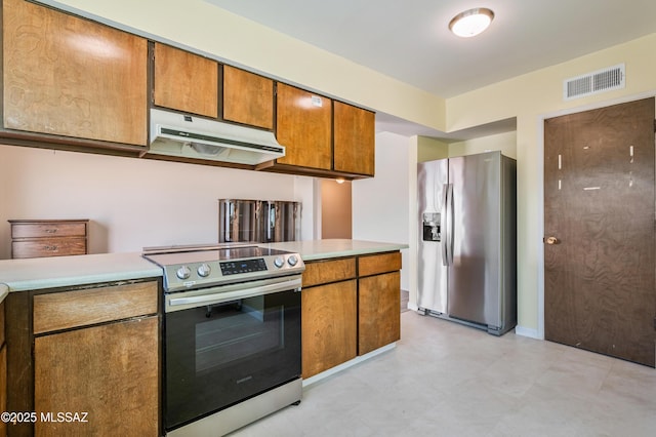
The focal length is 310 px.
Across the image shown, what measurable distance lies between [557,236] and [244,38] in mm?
3269

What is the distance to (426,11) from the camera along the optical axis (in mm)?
2146

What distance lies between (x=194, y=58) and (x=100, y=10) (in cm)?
51

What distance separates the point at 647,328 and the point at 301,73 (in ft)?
11.4

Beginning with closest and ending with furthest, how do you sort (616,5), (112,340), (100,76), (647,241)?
(112,340) < (100,76) < (616,5) < (647,241)

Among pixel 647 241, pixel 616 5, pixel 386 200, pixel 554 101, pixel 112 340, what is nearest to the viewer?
pixel 112 340

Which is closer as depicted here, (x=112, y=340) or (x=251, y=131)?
(x=112, y=340)

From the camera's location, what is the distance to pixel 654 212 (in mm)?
2438

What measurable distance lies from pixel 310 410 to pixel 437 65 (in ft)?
10.1

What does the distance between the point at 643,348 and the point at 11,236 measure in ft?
21.2

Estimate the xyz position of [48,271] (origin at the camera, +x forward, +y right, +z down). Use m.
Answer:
(1.43, -1.30, 0.25)

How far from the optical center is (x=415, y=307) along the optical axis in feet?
13.0

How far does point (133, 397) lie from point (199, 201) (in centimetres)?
455

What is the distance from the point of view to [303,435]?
5.59 ft

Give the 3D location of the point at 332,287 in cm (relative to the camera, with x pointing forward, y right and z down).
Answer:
(230, 3, 52)

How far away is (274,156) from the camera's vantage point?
2.36m

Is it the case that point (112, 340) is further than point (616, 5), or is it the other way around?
point (616, 5)

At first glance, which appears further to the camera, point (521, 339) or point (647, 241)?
point (521, 339)

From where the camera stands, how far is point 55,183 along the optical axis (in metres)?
4.40

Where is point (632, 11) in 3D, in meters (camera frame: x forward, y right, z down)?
(2.14, 2.13, -1.44)

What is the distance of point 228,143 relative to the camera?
2.04 metres

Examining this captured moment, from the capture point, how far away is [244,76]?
2.27 metres

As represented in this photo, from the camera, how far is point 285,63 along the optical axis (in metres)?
2.44
